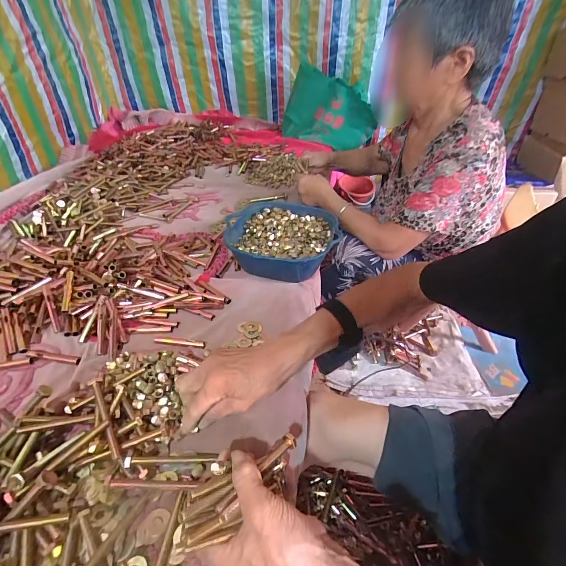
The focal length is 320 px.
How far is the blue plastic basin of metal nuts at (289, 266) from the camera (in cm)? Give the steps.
Edge pixels: (223, 236), (342, 236)
Real span ~ 26.3 cm
Span in the image = 342 - 223 = 119 px
Distance = focal length * real span / span in the image = 320 * 26.3 / 119 = 70.7 cm
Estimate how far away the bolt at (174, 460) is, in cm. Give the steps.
Edge pixels: (131, 460), (217, 458)
Real span ~ 10.3 cm
Span in the image = sqrt((217 - 131)**2 + (460 - 458)**2) = 86 px
Distance = focal length * real span / span in the image = 320 * 10.3 / 86 = 38.3 cm
